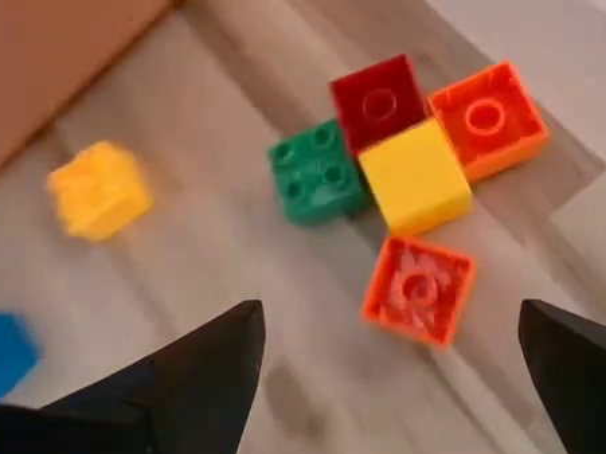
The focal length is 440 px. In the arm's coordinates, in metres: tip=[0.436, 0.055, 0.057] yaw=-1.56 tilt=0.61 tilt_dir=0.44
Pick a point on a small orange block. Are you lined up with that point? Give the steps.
Small orange block: pixel (423, 276)
Where the gripper would land, going straight down: (422, 319)
Offset right in the picture ≈ 0.001 m
Offset up in the picture ≈ 0.014 m
Picture right, in the arm's axes = (cos(yaw), sin(yaw)) = (cos(-1.56), sin(-1.56)) = (0.011, -1.000)
Picture up, in the arm's axes = (-sin(yaw), cos(yaw)) = (1.000, 0.011)
Move = offset right · picture right + offset up · picture up = 0.001 · (0.011, -1.000) + 0.014 · (1.000, 0.011) = (0.014, -0.001) m
Target = tip + move = (0.436, 0.055) + (0.014, -0.001) = (0.450, 0.054) m
Distance to move = √(0.014² + (-0.001)²) = 0.014 m
Lined up (within 0.02 m)? 0.014 < 0.02, so yes
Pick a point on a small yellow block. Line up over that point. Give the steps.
Small yellow block: pixel (411, 168)
Where the gripper would land, going straight down: (422, 319)
Offset right in the picture ≈ 0.000 m
Offset up in the picture ≈ 0.050 m
Picture right, in the arm's axes = (cos(yaw), sin(yaw)) = (cos(-1.56), sin(-1.56)) = (0.011, -1.000)
Picture up, in the arm's axes = (-sin(yaw), cos(yaw)) = (1.000, 0.011)
Move = offset right · picture right + offset up · picture up = 0.000 · (0.011, -1.000) + 0.050 · (1.000, 0.011) = (0.050, 0.001) m
Target = tip + move = (0.436, 0.055) + (0.050, 0.001) = (0.486, 0.056) m
Distance to move = √(0.050² + 0.001²) = 0.050 m
Already lined up (within 0.02 m)? 0.050 ≥ 0.02, so no
